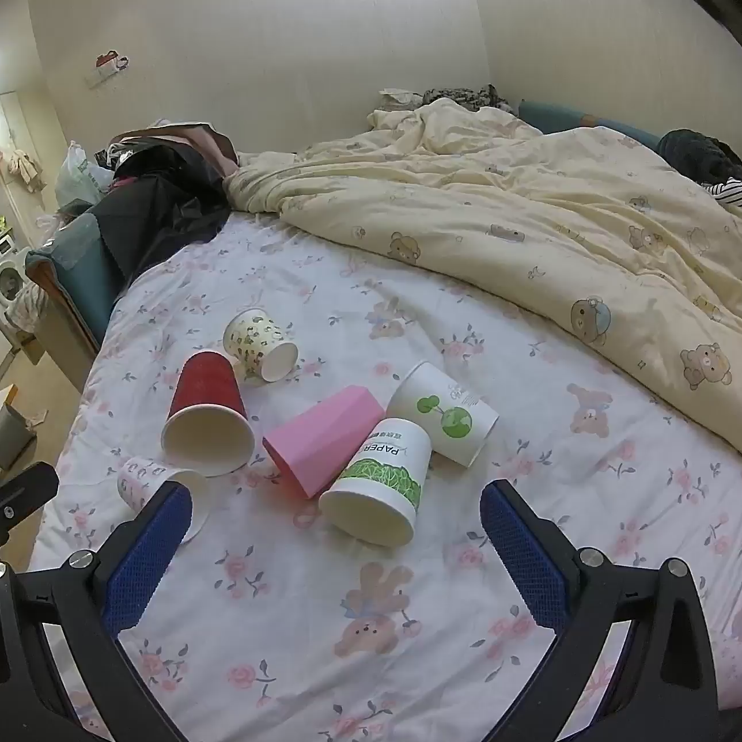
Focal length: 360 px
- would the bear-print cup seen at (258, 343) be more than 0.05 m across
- Yes
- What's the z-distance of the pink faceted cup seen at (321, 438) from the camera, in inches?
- The depth is 10.8 in.
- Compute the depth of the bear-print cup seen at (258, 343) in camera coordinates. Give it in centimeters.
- It's roughly 38.3 cm from the lens.
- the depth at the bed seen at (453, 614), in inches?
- Depth: 7.9 in.
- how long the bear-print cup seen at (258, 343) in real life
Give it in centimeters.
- About 9.1 cm, I think.
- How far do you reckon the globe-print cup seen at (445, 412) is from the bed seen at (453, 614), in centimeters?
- 15.5 cm or so.
